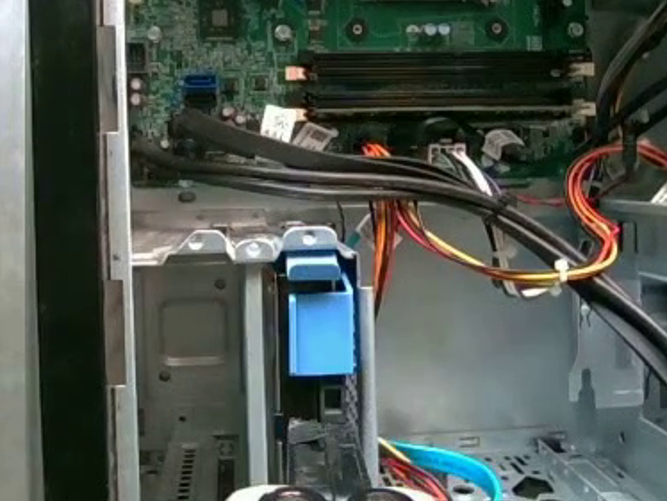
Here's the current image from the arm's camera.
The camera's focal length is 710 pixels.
> How far should the jaws open to grab the blue bracket at (323,298)?
Roughly 0.8 inches.
> What size is the blue bracket at (323,298) along its longest edge?
1.6 inches or so.
> Tell me the distance from the viewpoint to the blue bracket at (323,298).
The depth is 8.9 inches.
